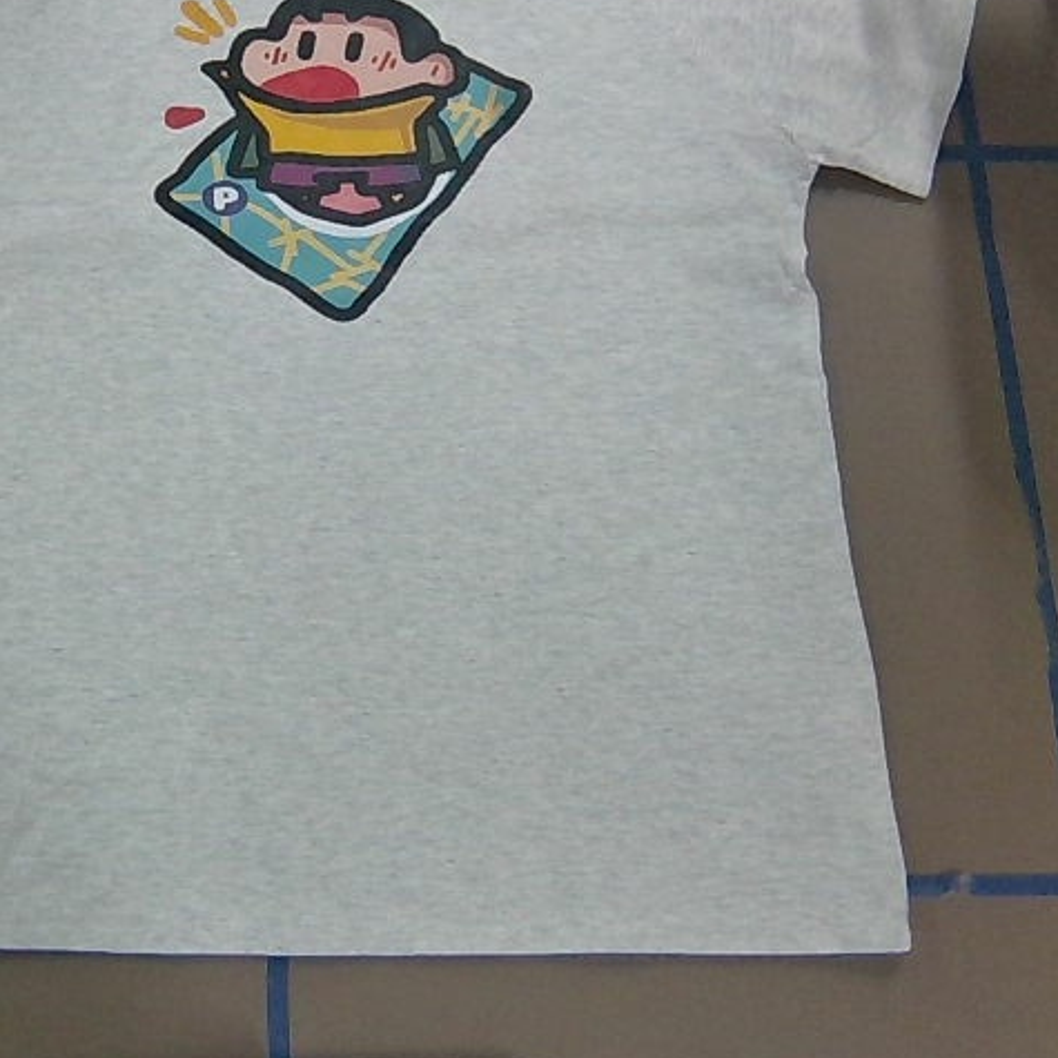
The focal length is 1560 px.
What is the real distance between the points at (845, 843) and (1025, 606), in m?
0.16
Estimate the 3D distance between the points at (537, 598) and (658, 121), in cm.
28.9
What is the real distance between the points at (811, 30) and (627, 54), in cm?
11.2
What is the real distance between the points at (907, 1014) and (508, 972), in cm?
18.9
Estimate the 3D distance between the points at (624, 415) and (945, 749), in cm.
23.1
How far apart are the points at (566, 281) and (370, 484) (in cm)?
15.9
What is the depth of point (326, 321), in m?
0.86
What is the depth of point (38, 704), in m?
0.79
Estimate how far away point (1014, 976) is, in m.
0.75
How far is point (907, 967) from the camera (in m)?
0.75
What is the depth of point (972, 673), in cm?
79.6
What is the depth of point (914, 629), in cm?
80.3
